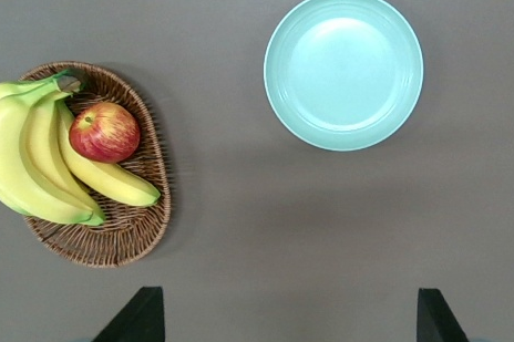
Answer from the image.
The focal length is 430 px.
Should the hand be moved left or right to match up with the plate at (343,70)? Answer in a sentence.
For the plate, it's right.
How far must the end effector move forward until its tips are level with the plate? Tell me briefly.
Still 39.6 cm.
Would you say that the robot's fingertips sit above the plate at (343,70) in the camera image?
No.
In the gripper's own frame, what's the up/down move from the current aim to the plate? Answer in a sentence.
I'd say 11.1 cm up.
